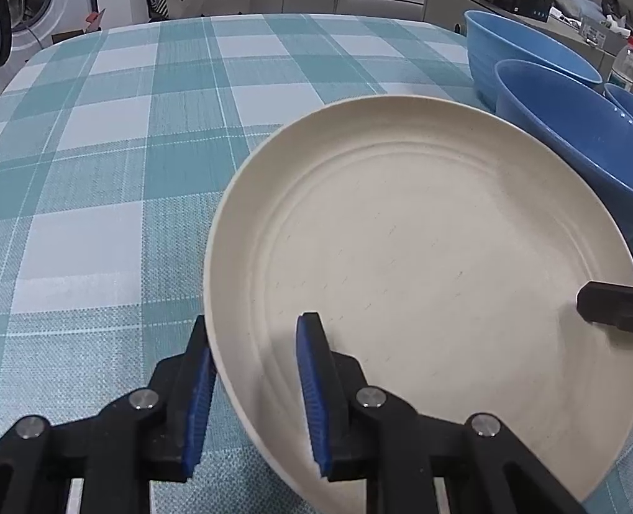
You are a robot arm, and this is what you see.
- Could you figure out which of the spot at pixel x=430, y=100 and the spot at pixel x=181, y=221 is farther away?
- The spot at pixel x=181, y=221
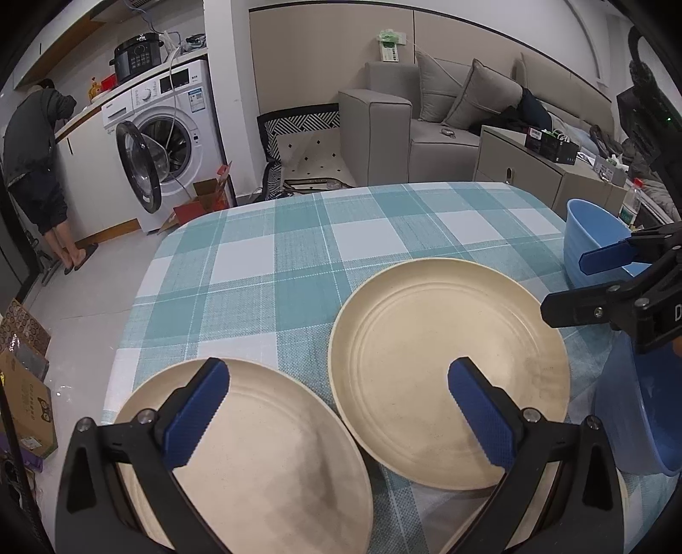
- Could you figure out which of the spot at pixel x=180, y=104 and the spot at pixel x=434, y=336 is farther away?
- The spot at pixel x=180, y=104
